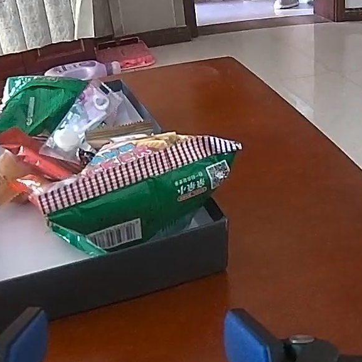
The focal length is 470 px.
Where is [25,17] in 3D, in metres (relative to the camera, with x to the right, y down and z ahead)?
(-0.669, -0.734, 1.877)

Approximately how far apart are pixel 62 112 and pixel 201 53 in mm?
1952

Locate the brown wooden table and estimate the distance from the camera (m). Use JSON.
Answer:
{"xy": [348, 221], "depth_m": 0.337}

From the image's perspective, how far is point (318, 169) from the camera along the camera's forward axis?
0.403 metres

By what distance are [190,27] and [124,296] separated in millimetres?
2412

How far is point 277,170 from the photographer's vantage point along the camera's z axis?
0.407m

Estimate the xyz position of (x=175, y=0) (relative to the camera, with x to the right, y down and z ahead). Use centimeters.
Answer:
(-1.3, -99.1, 240.8)

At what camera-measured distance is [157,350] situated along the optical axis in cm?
25.8

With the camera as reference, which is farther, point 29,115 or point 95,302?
point 29,115

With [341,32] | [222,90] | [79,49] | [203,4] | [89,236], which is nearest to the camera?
[89,236]

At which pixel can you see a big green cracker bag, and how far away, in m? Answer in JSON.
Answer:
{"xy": [147, 188], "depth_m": 0.256}

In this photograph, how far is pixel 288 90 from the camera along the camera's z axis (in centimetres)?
179.9

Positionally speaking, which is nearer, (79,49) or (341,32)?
(79,49)

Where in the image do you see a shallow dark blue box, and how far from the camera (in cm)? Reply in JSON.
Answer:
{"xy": [91, 285], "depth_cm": 27.9}

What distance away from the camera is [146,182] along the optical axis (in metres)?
0.255

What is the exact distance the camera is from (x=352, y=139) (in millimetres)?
1416

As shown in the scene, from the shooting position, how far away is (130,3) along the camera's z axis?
2.353m

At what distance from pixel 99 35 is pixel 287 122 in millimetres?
2108

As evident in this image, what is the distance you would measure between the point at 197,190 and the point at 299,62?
1967 mm

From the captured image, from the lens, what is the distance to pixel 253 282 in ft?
0.967
